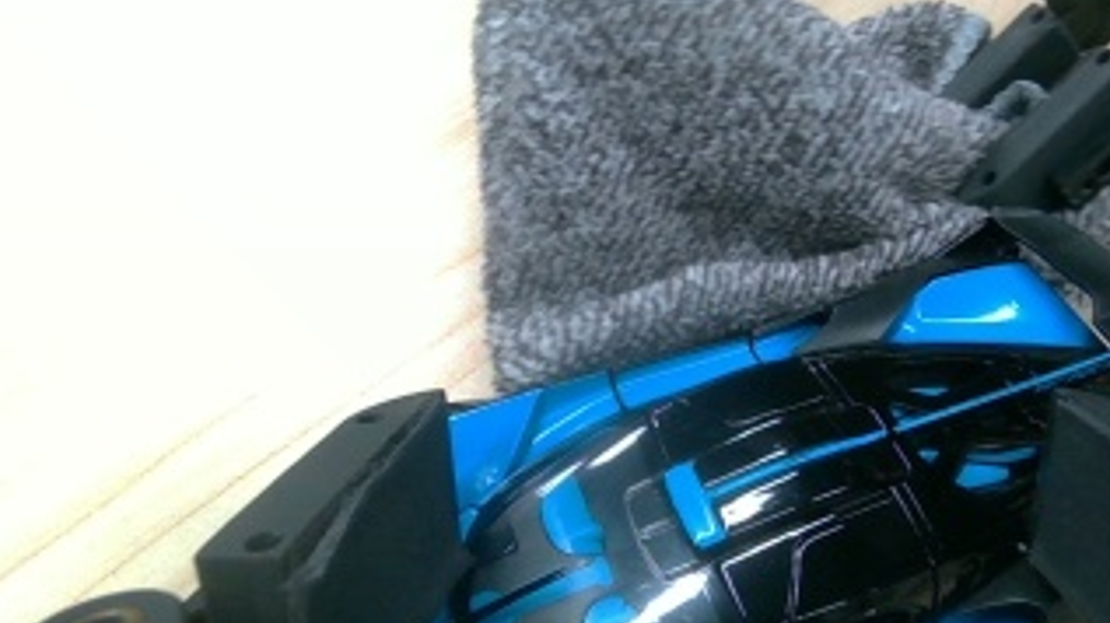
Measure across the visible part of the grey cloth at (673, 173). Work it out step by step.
True size ≈ 8.9 cm
Edge pixels: (484, 180), (971, 164)
Apparent size = √((971 − 484)² + (180 − 164)²) = 487 px
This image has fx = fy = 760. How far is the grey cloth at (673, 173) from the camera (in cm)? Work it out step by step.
Distance = focal length × true size / apparent size = 760 × 8.9 / 487 = 13.9 cm
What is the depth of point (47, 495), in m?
0.126
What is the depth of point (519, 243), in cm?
13.5
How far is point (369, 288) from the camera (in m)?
0.157
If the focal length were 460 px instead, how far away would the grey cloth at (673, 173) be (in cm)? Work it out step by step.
Distance = focal length × true size / apparent size = 460 × 8.9 / 487 = 8.4 cm
